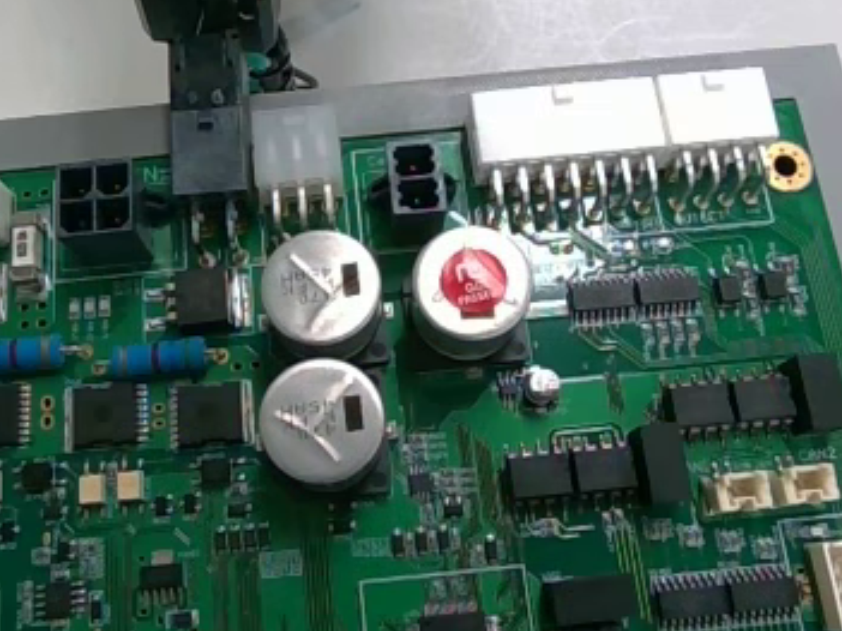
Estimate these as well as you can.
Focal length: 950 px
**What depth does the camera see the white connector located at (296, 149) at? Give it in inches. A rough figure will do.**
Depth: 6 inches.

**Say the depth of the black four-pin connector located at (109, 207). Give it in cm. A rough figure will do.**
Close to 15 centimeters.

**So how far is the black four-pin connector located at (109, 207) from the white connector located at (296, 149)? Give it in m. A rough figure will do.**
Approximately 0.03 meters.

